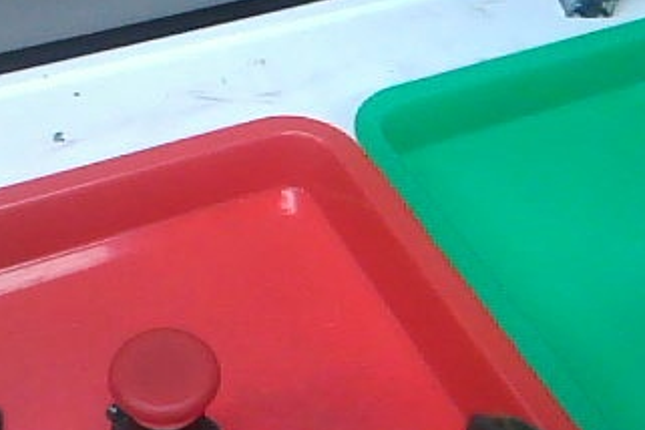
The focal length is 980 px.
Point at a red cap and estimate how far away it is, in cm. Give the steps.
Location: (165, 374)
Opposite edges: (119, 349), (207, 405)
Size in the image = √((207 − 119)² + (405 − 349)²) = 104 px
True size ≈ 3.7 cm
Distance from the camera = focal length × true size ÷ size in the image = 980 × 3.7 ÷ 104 = 34.9 cm
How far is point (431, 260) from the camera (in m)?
0.438
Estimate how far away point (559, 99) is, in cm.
55.8
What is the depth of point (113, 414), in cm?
36.3
